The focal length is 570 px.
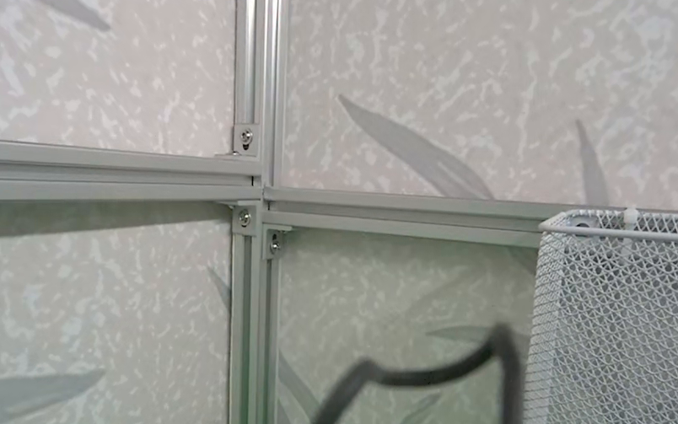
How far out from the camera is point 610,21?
400 millimetres

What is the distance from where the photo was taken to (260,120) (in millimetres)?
500

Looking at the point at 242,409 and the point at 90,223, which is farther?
the point at 242,409

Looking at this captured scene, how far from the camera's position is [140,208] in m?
0.425

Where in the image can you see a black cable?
(427, 376)

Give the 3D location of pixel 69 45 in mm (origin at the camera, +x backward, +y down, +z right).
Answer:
(-373, -97, -171)

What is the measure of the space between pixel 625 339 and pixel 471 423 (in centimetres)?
18.2

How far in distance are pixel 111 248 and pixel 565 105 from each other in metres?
0.334

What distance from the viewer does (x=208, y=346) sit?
19.60 inches

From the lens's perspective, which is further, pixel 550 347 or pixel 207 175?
pixel 207 175

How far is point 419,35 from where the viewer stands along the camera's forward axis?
1.514 feet

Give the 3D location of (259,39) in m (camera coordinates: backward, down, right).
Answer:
(-0.499, -0.133, -0.068)

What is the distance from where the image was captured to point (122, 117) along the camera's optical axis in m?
0.410

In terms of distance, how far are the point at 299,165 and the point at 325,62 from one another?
3.28 inches

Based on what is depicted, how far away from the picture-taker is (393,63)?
0.471 metres

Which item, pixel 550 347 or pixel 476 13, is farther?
pixel 476 13

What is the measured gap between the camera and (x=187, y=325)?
47.3 cm

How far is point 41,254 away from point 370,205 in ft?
0.782
